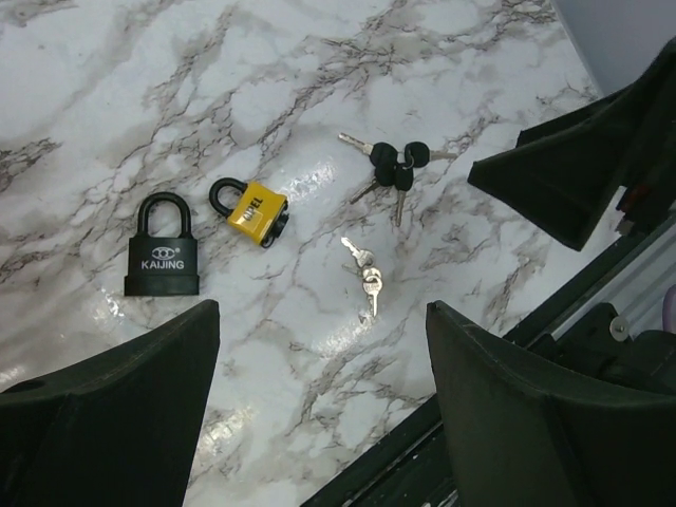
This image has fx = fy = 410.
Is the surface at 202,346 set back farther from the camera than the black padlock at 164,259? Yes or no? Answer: No.
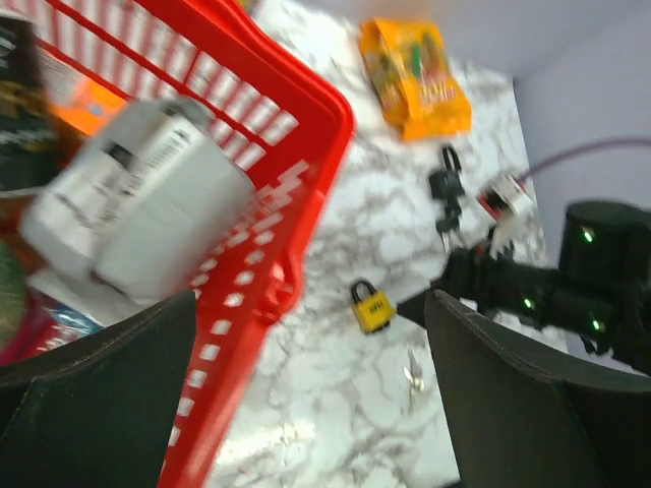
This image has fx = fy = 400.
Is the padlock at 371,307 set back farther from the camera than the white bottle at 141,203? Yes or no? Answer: Yes.
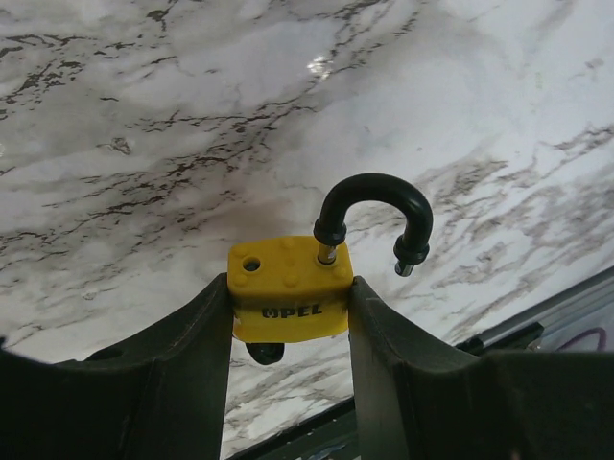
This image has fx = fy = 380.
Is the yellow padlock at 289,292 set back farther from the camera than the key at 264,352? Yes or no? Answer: No.
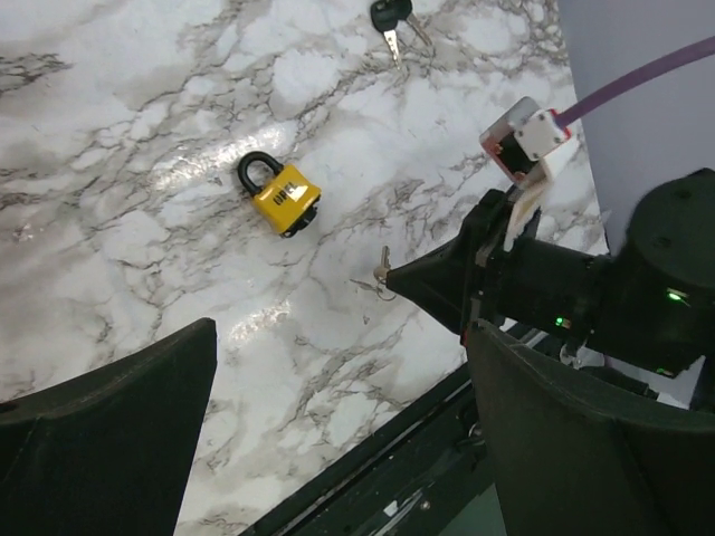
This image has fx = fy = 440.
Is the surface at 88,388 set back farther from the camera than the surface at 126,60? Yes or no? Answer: No.
